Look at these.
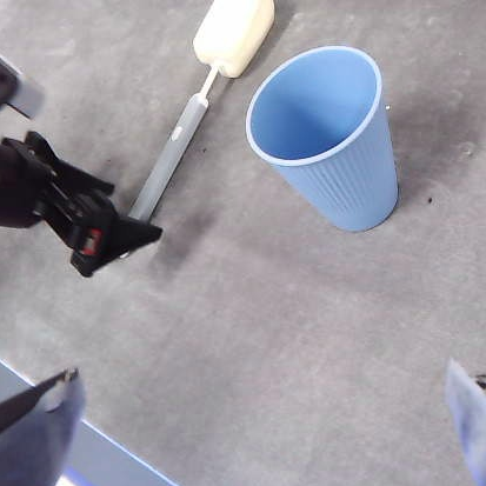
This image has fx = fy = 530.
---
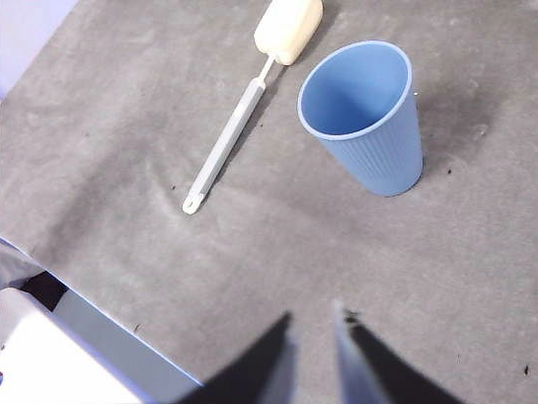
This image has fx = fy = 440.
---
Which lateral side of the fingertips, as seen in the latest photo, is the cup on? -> right
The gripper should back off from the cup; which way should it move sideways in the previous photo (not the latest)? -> left
